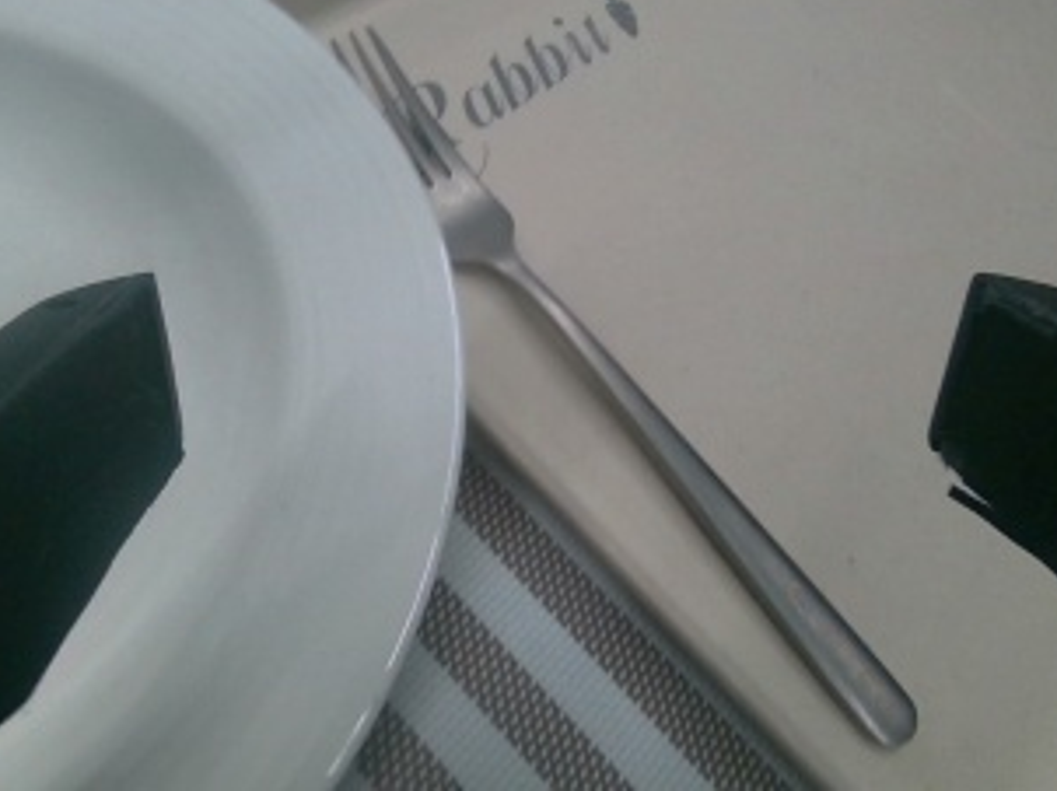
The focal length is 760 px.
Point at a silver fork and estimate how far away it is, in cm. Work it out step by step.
Pixel: (474, 218)
Edges: (333, 44), (893, 743)
Apparent size = √((893 - 333)² + (743 - 44)²) = 896 px
Real size ≈ 20.7 cm
Distance = focal length × real size / apparent size = 760 × 20.7 / 896 = 17.6 cm
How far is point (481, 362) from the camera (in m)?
0.169
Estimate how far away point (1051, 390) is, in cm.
7.3
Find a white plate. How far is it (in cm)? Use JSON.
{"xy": [61, 120], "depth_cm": 15.6}
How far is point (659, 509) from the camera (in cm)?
16.4
